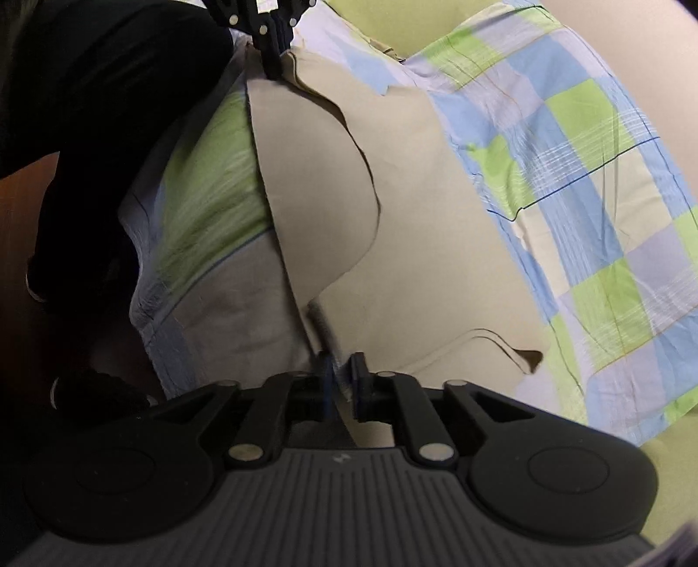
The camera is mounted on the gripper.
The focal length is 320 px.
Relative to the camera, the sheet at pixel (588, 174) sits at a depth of 19 inches.
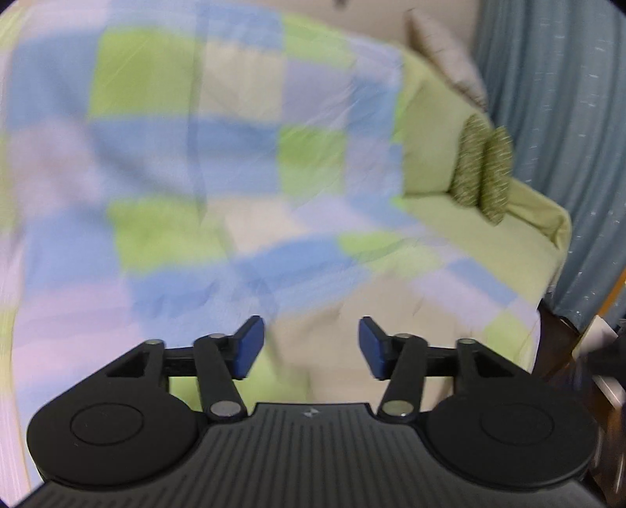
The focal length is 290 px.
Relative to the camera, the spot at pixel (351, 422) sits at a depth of 2 inches.
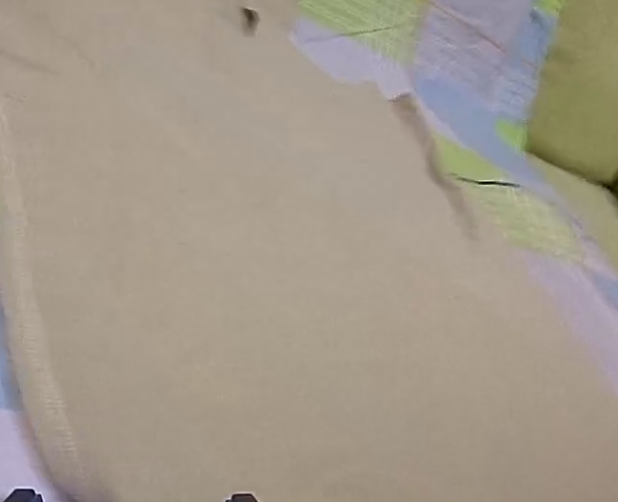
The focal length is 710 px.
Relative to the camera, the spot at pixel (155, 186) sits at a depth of 12 inches.
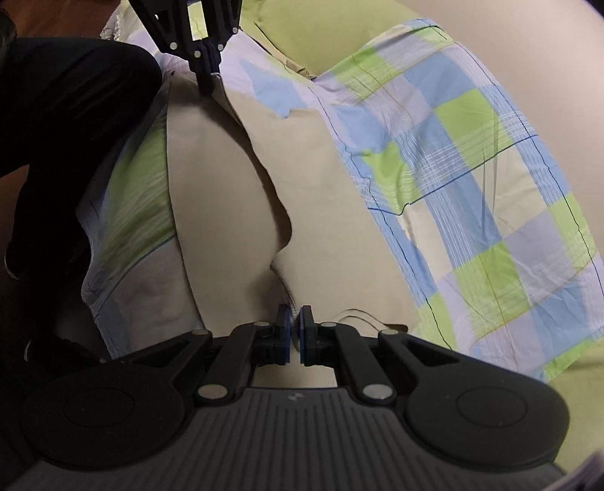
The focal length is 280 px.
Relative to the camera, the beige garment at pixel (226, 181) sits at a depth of 9 inches.
